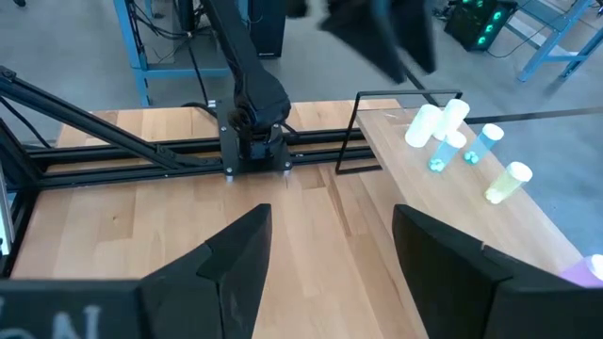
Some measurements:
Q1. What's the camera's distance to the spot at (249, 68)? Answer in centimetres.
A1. 44.9 cm

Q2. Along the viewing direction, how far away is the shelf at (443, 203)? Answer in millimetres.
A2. 399 mm

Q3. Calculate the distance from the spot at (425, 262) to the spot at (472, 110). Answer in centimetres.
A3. 277.7 cm

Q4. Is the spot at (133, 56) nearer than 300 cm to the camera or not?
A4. yes

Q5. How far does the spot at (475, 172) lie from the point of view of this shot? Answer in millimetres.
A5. 447 mm

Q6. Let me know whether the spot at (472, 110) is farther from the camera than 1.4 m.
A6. yes

